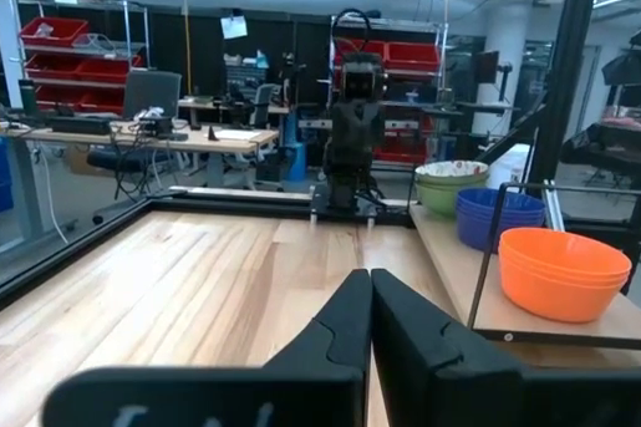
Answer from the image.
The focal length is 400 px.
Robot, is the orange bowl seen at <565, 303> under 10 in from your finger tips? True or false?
false
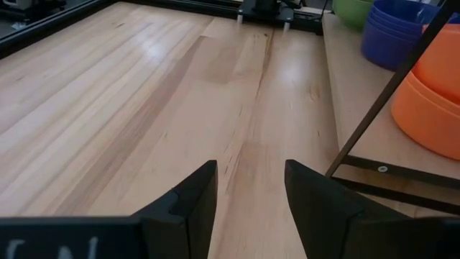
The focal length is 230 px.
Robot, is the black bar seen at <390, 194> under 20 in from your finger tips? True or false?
true
